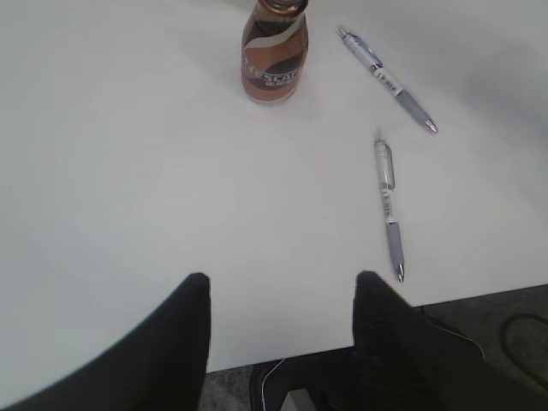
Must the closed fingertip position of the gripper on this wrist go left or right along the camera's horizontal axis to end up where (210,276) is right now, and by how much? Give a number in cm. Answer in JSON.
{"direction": "left", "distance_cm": 6.1}

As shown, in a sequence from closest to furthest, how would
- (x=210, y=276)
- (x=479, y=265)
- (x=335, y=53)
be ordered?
(x=210, y=276), (x=479, y=265), (x=335, y=53)

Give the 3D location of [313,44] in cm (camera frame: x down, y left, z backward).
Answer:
(-15.6, -4.1, -44.5)

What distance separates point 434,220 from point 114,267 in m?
0.305

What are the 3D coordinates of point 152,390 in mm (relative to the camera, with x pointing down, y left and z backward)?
(33, 20, -70)

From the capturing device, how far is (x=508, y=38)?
0.468m

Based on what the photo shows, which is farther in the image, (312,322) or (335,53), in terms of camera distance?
(335,53)

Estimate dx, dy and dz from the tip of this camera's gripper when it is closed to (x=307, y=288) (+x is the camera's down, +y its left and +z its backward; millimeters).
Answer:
(58, -28, -270)

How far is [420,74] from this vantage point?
449 millimetres

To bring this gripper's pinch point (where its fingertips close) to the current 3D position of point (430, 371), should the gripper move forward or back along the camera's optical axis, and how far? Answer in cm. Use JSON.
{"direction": "back", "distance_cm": 4.9}

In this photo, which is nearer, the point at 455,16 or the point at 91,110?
the point at 91,110

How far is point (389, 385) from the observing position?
8.9 centimetres

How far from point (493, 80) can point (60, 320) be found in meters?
0.485

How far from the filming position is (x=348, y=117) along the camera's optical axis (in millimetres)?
431

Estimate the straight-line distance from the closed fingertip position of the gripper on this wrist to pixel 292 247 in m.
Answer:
0.278

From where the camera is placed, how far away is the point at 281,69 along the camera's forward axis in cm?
35.5

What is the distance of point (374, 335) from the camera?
98mm

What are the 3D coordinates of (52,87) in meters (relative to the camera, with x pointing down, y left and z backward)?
(-0.100, 0.214, -0.409)

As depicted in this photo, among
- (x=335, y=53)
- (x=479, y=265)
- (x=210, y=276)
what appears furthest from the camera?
(x=335, y=53)

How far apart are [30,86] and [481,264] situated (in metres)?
0.467

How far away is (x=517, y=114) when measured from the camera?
1.475 ft

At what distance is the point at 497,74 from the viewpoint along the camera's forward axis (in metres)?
0.457

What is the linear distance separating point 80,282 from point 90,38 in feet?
0.782

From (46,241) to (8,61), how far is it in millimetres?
183

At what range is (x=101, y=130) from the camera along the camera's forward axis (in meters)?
0.404

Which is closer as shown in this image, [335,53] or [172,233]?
[172,233]

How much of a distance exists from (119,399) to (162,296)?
0.328 m
